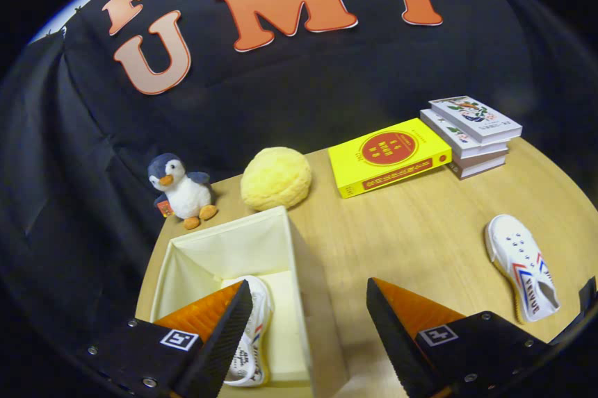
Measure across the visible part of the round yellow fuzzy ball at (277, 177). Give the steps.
Real size ≈ 15.8 cm
Opposite edges: (240, 181), (312, 174)
Size in the image = √((312 - 240)² + (181 - 174)²) = 72 px
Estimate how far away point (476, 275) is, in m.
0.258
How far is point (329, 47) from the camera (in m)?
0.517
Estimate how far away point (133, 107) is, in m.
0.623
